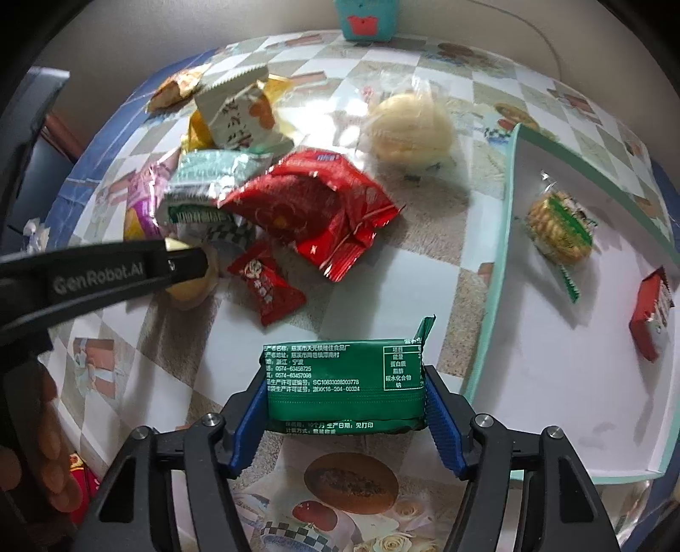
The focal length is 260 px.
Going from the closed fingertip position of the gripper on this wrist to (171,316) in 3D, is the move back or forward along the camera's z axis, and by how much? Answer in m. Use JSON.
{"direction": "forward", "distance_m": 0.023}

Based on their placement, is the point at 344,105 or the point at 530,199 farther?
the point at 344,105

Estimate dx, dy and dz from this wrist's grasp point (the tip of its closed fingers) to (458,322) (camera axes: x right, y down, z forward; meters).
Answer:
(0.062, -0.023, 0.005)

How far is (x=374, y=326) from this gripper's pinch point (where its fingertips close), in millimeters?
28

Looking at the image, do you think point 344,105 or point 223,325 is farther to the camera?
point 344,105

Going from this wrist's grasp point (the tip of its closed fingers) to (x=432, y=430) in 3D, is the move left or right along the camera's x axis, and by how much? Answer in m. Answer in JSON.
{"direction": "right", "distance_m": 0.033}

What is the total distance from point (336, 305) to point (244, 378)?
0.223 ft

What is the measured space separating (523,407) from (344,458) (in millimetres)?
107

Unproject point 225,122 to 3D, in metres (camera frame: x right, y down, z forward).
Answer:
(-0.092, -0.136, 0.152)

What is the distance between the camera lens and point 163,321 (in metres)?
0.152

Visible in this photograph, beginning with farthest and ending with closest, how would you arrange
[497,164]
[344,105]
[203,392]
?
1. [344,105]
2. [497,164]
3. [203,392]

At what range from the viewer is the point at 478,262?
0.463 ft

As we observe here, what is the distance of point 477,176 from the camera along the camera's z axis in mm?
156

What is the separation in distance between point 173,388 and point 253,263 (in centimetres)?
10.1

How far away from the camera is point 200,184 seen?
0.133 m

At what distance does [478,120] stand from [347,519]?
1.040ft

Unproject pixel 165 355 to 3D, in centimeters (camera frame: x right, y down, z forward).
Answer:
(-12.3, 3.8, 14.6)

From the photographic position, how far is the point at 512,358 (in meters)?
0.123

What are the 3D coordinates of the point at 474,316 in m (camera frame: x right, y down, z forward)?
(0.073, 0.010, 0.134)

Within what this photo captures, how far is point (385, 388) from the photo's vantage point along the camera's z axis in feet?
0.323

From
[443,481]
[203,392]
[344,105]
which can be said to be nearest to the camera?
[443,481]

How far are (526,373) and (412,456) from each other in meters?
0.081

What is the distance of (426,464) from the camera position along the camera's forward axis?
11.7cm

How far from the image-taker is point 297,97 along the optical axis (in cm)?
19.7

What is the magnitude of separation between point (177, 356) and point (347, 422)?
0.122 meters

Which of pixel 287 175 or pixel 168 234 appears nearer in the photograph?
pixel 287 175

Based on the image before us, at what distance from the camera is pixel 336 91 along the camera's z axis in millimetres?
193
